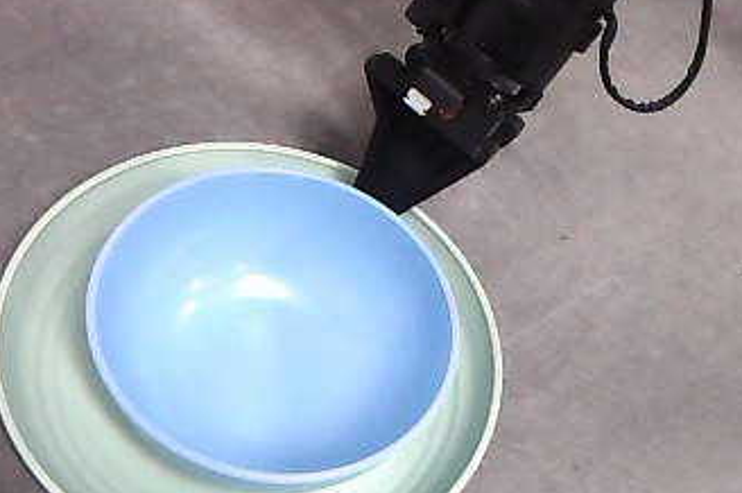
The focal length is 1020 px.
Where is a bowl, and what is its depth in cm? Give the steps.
Position in the image: (274, 326)
Edge pixels: (89, 329), (455, 329)
Apparent size = 455 - 89 = 366 px
Real size: about 14.1 cm
Distance from the camera = focal length * real size / apparent size = 1020 * 14.1 / 366 = 39.3 cm
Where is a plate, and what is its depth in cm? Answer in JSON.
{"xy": [71, 439], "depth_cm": 38.5}
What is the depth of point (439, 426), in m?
0.422
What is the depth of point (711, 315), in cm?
51.1
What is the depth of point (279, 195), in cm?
43.0
